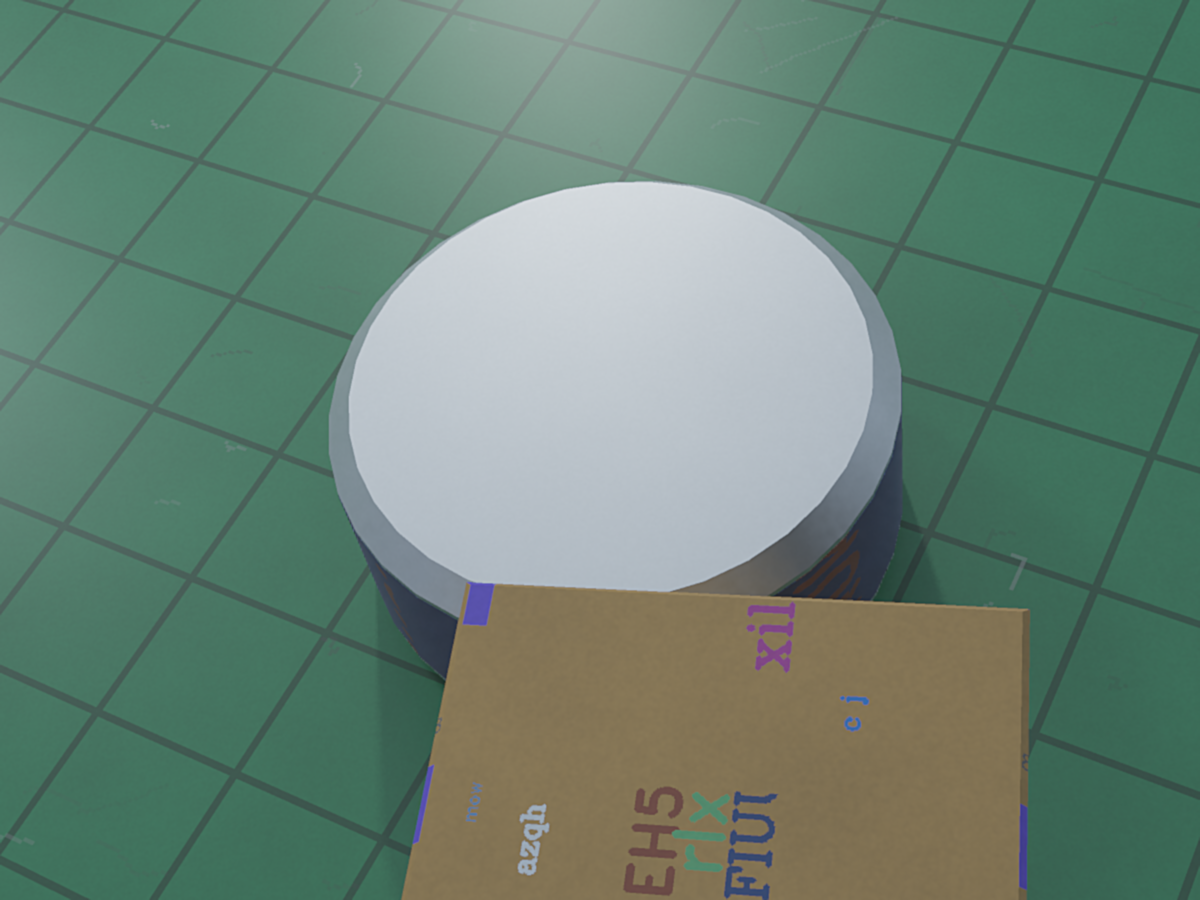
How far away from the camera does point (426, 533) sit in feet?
0.888

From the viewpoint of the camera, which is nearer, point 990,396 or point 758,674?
point 758,674

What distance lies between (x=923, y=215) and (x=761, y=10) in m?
0.062

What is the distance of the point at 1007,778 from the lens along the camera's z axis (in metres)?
0.197

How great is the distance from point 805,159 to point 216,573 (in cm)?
12.8

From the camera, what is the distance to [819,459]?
0.883ft

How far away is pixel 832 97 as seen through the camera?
359 millimetres

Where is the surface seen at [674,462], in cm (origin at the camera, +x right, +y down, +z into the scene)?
(1.0, 0.2, 27.2)

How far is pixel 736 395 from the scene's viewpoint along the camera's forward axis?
278 mm

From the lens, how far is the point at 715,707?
0.675 ft

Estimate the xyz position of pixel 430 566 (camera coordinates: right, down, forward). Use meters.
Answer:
(-0.023, 0.016, 0.268)

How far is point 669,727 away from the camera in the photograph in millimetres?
205

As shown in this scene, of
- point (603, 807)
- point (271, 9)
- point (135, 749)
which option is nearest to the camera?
point (603, 807)

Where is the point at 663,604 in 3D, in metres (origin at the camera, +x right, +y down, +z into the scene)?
(0.007, 0.017, 0.214)

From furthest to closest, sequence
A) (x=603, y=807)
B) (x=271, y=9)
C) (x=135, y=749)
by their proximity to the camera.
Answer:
(x=271, y=9) > (x=135, y=749) > (x=603, y=807)

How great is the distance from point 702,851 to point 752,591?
2.73 inches

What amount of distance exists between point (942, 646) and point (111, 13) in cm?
26.2

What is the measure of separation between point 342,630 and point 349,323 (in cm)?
6.3

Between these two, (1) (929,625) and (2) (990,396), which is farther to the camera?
(2) (990,396)

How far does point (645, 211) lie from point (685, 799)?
0.124m

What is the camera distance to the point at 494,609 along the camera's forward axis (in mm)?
217

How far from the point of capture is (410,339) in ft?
0.957

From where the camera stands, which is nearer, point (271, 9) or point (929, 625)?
point (929, 625)
